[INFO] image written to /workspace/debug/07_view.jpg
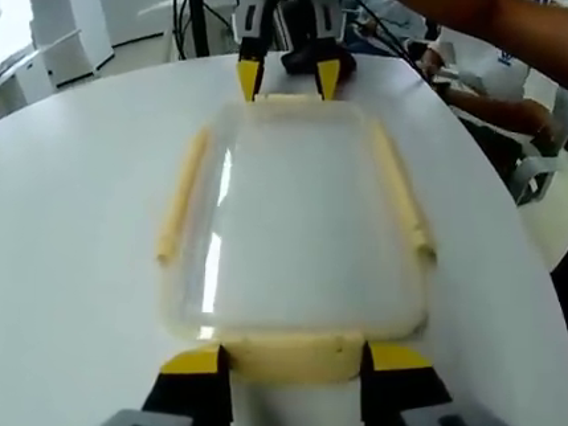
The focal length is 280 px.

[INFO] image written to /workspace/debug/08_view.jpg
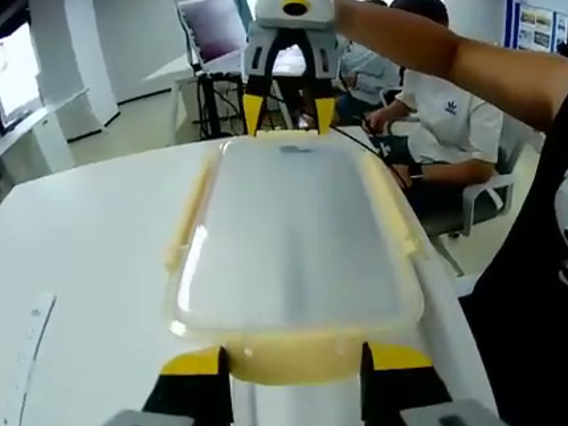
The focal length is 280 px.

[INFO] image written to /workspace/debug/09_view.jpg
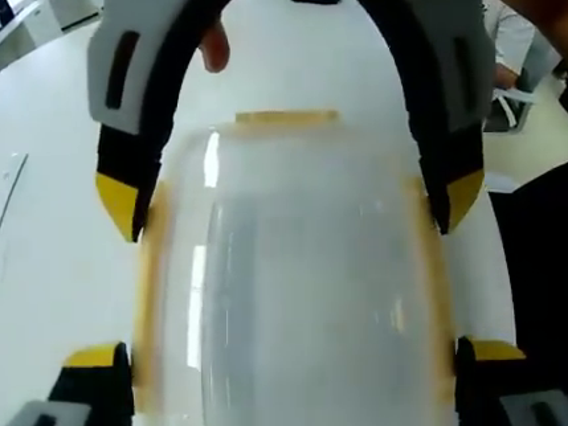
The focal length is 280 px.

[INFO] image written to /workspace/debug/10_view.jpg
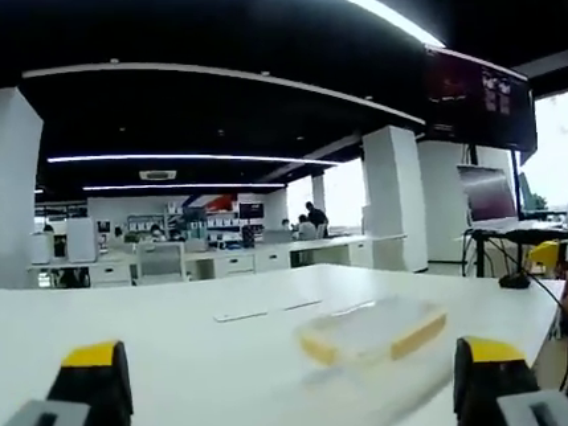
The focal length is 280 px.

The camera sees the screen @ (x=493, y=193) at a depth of 0.867m.
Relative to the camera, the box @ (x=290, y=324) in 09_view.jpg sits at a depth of 0.179m.
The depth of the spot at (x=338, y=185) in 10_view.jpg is 6.036m.
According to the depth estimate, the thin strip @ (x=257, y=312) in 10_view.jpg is 0.666m from the camera.
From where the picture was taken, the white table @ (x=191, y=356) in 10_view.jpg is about 0.408m away.
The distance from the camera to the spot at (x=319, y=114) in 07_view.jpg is 0.252m.
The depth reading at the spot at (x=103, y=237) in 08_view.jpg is 0.413m.
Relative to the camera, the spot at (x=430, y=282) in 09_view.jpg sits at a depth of 0.188m.
